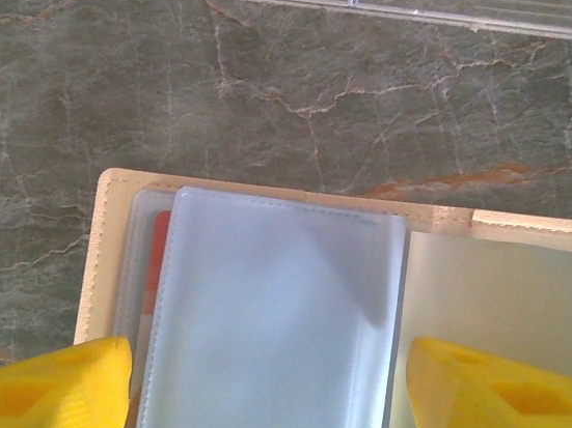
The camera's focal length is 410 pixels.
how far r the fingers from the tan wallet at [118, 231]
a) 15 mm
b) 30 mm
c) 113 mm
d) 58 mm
d

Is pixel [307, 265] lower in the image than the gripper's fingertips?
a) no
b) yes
a

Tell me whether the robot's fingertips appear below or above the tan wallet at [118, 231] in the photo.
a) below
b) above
a

